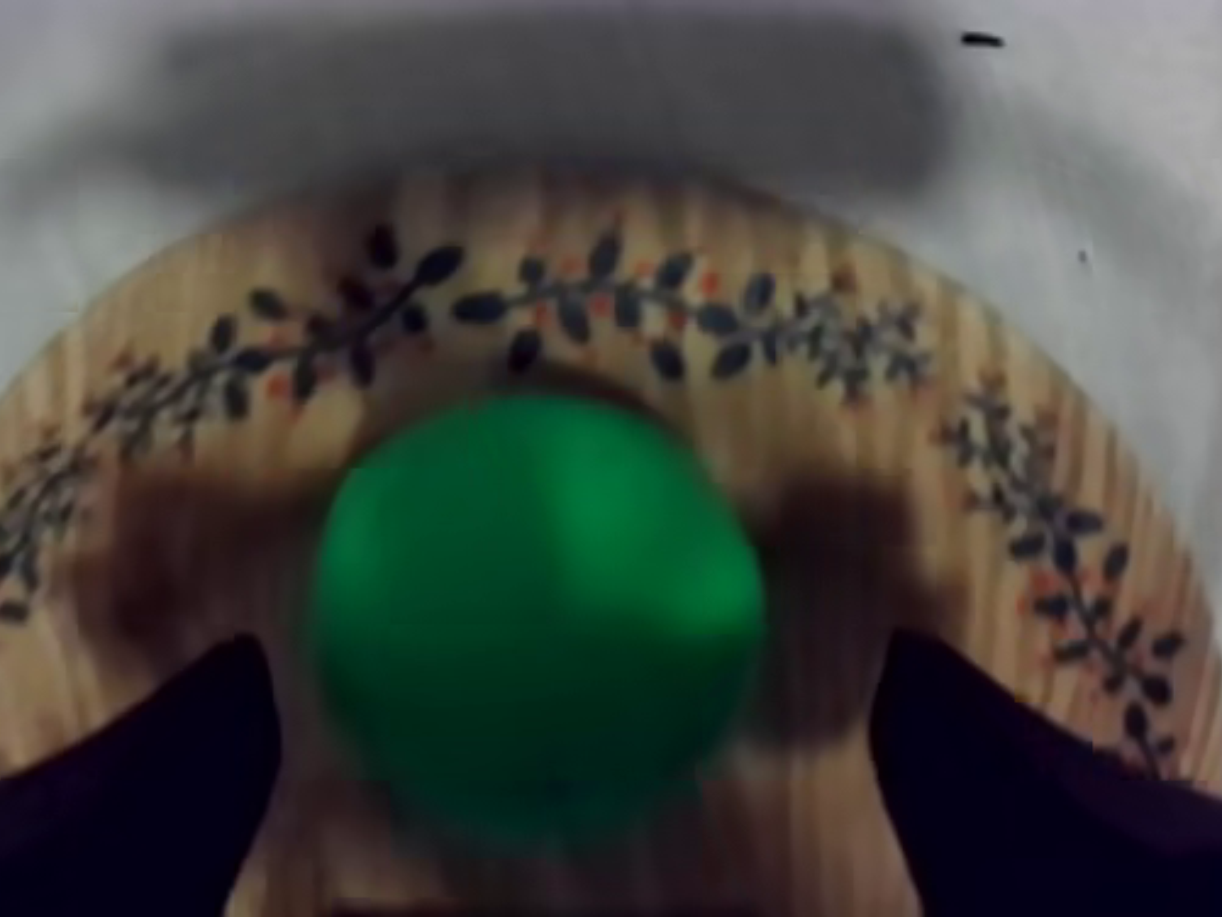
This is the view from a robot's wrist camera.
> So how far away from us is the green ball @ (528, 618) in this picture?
approximately 11.0 cm
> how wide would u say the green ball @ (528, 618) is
approximately 6.0 cm
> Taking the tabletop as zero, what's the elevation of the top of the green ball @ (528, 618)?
approximately 5.7 cm
